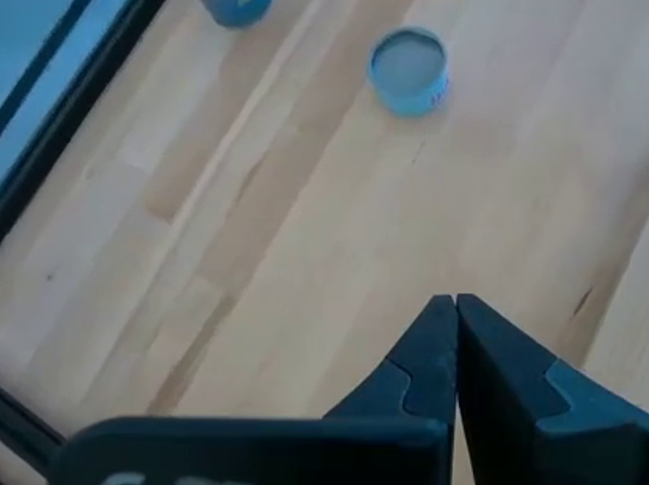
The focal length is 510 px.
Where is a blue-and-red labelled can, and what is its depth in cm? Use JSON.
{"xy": [409, 74], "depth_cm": 41.3}
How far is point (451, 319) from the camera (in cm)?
9.1
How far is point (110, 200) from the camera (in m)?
0.462
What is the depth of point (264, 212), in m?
0.432
